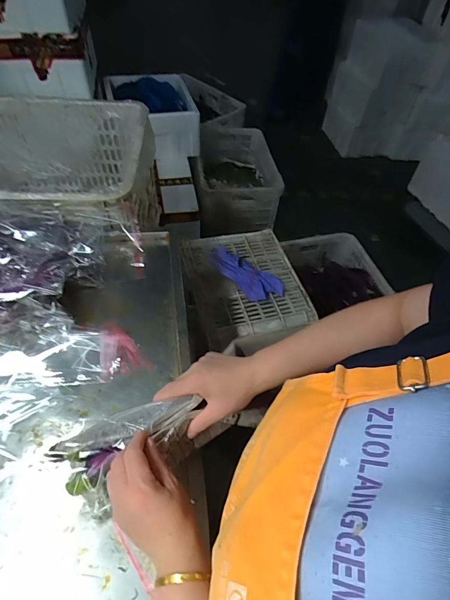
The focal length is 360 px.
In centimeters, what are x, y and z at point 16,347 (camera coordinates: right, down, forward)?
(-37.7, 8.8, 66.8)

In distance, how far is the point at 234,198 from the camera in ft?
7.477

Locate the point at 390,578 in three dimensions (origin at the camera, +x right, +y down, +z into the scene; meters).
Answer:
(0.075, 0.127, 0.157)

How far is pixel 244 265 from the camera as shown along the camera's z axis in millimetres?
1127

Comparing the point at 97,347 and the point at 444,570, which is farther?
the point at 97,347

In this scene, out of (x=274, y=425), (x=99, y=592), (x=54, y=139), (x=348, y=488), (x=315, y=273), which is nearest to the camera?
(x=348, y=488)

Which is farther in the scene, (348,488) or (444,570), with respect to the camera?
(348,488)

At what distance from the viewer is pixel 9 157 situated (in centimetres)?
126.7

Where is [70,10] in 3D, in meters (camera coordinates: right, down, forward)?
(-0.806, -1.514, 1.964)

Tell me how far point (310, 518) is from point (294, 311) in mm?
865

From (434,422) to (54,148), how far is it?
141.6cm

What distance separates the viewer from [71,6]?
6.475 feet

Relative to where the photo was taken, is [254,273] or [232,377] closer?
[232,377]

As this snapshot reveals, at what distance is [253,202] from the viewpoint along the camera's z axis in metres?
2.306

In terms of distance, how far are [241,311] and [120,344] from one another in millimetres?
462

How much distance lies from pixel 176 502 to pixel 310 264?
1504 mm

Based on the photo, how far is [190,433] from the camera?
0.470 meters

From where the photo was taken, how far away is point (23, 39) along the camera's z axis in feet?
6.412

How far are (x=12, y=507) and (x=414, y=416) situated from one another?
54.4cm

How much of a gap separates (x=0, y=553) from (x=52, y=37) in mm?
2429

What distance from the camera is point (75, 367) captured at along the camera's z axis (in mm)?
614

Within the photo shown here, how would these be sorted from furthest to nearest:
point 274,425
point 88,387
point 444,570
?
1. point 88,387
2. point 274,425
3. point 444,570

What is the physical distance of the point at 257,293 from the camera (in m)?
1.069
